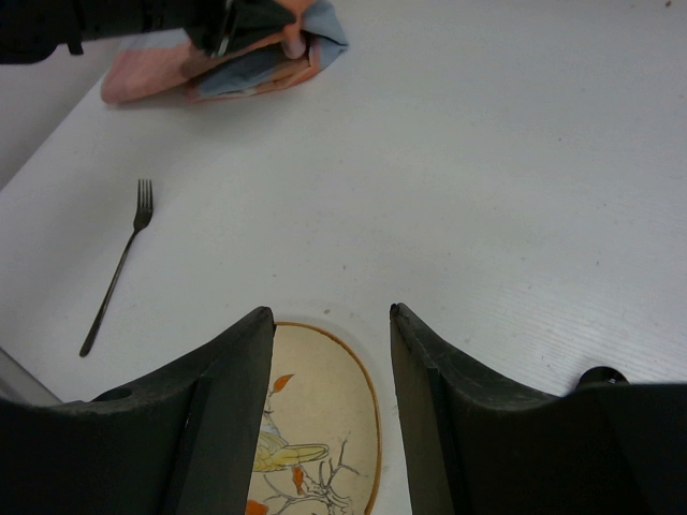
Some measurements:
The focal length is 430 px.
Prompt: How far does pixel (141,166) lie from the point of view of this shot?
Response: 54.4 centimeters

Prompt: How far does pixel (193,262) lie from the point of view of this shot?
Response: 46.1 centimeters

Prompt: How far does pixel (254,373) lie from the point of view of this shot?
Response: 11.9 centimeters

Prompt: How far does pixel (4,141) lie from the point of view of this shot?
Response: 59.9 centimeters

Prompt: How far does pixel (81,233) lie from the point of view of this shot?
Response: 52.2 centimeters

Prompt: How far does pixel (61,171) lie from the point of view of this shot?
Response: 58.0 centimeters

